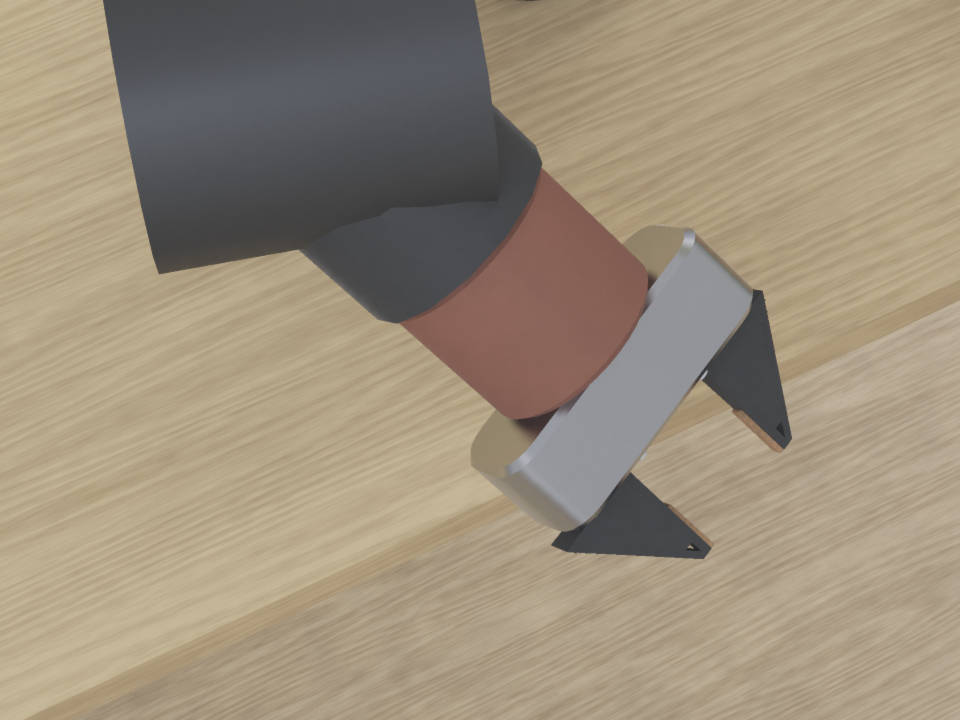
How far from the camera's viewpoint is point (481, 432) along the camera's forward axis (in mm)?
745

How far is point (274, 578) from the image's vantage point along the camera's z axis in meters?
0.866

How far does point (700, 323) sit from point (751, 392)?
4.4cm

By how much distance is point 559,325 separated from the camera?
69.6 centimetres

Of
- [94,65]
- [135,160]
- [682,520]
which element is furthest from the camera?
[94,65]

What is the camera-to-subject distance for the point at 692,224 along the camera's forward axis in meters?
0.933

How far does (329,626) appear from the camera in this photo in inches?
70.47

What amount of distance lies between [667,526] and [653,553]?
0.41 inches

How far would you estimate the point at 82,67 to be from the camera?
0.961m

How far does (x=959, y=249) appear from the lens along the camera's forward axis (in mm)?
929

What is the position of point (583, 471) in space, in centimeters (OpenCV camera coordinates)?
(3.3, 3.6, 71.7)

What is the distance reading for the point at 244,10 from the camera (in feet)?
2.112

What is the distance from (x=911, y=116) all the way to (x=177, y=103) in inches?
16.53

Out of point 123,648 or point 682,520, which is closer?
point 682,520

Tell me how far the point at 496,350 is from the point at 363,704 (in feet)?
3.623

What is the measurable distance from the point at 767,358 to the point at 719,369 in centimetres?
2.0

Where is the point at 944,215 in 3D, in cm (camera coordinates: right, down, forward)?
(19.6, -6.1, 93.6)

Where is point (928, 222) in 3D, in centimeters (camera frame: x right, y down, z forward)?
(18.9, -5.8, 93.4)

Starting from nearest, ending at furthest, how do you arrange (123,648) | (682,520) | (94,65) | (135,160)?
(135,160) < (682,520) < (123,648) < (94,65)

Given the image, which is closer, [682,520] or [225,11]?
[225,11]

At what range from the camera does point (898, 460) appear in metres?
1.856

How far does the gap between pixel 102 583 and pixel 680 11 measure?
0.354 meters
